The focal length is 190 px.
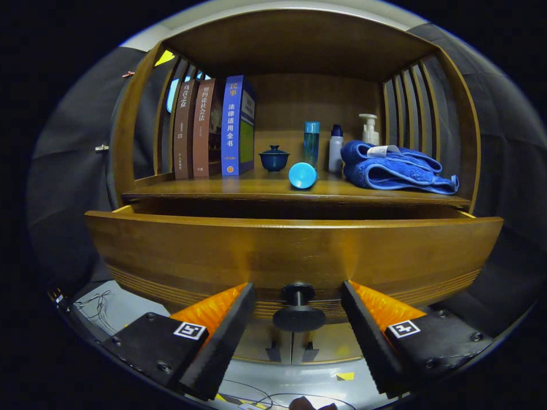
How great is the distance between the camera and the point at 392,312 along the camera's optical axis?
0.245 feet

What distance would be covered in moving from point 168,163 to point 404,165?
0.43 m

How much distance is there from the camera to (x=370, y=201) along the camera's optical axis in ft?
0.58

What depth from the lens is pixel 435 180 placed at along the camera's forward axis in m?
0.19

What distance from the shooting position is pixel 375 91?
40.4 centimetres

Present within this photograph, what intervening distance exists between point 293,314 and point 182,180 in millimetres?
325

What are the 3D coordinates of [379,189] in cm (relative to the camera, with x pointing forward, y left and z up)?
(21.3, -13.6, 2.5)

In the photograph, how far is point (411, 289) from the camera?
135 millimetres

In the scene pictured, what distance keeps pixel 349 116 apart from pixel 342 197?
1.366ft

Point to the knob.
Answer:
(299, 316)

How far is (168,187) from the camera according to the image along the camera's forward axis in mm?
250

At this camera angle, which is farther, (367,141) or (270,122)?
(270,122)

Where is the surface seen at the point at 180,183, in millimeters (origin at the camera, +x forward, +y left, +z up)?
(291, 160, 43)

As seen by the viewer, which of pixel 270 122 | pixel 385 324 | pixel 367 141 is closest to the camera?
pixel 385 324

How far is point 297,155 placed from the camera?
19.99 inches

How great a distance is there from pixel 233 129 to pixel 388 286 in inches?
15.57

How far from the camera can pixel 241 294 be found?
0.393ft

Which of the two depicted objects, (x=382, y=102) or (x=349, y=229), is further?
(x=382, y=102)
